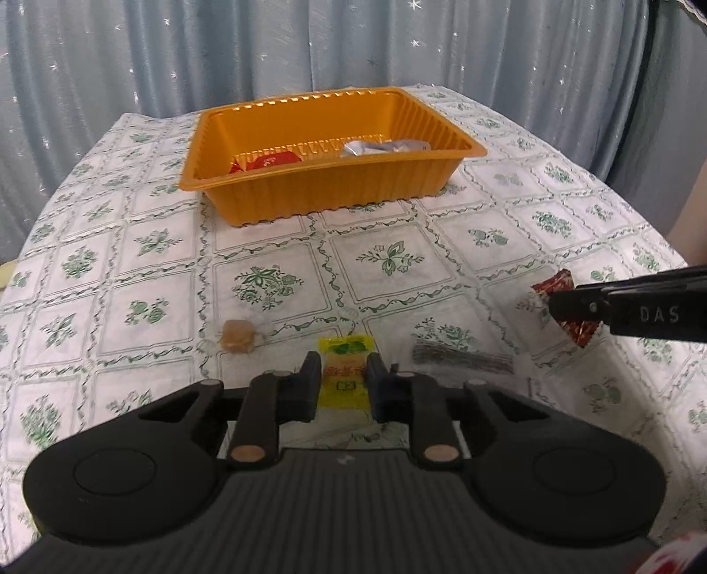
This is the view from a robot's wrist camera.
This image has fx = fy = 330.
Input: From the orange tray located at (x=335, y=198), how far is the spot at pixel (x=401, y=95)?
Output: About 21.3 cm
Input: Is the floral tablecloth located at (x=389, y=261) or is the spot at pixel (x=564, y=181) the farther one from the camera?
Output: The spot at pixel (x=564, y=181)
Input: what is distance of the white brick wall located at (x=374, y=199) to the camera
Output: Not found
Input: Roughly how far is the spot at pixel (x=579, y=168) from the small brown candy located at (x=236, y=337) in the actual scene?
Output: About 53.5 cm
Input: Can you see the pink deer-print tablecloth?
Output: No
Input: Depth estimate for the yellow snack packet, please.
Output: About 14.5 cm
